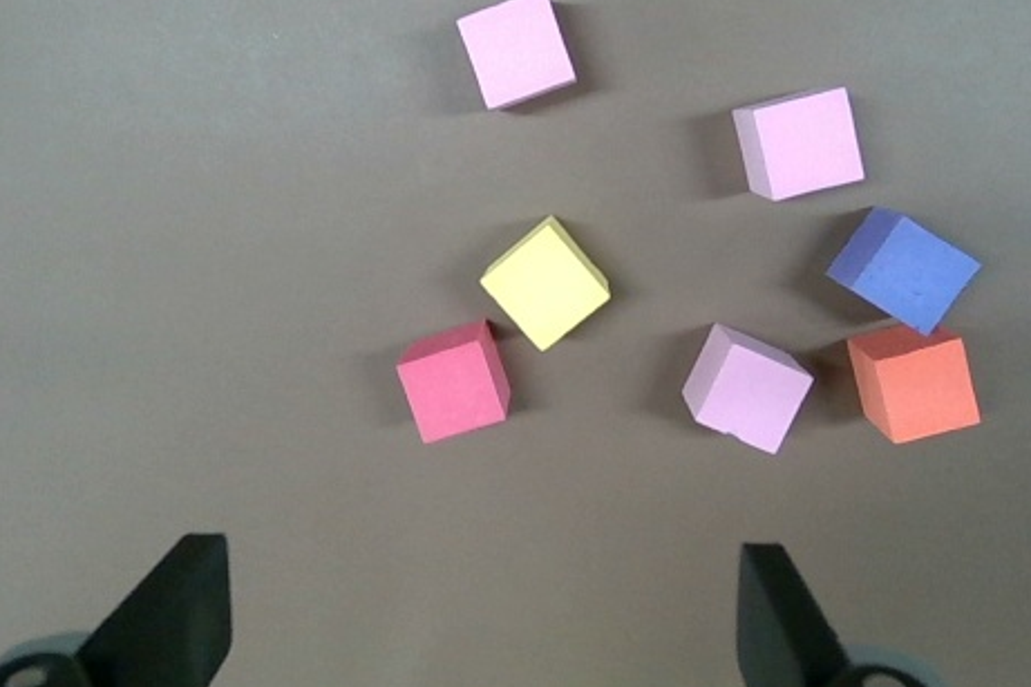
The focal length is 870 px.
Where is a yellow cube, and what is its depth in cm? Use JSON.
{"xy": [544, 283], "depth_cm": 57.5}
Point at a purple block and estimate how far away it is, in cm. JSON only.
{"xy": [748, 386], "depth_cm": 58.0}
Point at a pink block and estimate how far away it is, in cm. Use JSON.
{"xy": [515, 39], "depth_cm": 54.9}
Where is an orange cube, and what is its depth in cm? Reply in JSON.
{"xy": [913, 379], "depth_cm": 57.6}
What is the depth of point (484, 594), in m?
0.679
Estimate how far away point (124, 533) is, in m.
0.680
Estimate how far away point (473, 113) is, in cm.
61.8
